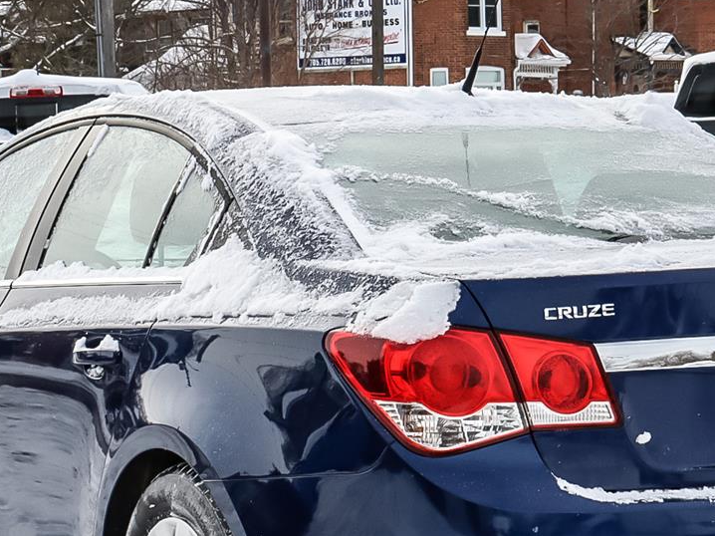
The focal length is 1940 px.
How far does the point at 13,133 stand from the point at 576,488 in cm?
1547

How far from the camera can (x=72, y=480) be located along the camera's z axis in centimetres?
452

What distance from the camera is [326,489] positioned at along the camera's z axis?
12.1 ft

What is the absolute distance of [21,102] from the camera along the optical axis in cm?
1905

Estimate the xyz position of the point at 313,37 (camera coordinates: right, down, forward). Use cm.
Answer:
(-93, -487, 4157)

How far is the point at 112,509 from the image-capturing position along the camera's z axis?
4360 millimetres

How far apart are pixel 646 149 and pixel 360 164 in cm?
84

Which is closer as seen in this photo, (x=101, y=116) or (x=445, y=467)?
(x=445, y=467)

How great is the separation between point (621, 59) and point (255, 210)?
6450 cm

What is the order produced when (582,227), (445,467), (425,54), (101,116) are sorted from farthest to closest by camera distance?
1. (425,54)
2. (101,116)
3. (582,227)
4. (445,467)

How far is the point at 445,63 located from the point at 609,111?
5900cm

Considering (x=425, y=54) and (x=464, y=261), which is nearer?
(x=464, y=261)

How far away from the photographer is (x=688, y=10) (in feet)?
244

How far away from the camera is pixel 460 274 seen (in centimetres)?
370

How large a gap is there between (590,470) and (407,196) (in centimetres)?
93

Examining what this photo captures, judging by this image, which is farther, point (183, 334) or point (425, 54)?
point (425, 54)

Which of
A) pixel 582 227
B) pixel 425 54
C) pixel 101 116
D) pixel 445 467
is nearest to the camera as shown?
pixel 445 467

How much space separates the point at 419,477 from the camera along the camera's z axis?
3.57 metres

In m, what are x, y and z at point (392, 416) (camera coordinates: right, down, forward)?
(0.07, 0.28, 3.61)

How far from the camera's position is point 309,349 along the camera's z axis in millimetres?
3775

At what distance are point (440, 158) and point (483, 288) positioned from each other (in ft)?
3.03

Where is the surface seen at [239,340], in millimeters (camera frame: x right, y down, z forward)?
(-241, 148, 3977)

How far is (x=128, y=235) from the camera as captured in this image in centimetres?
466
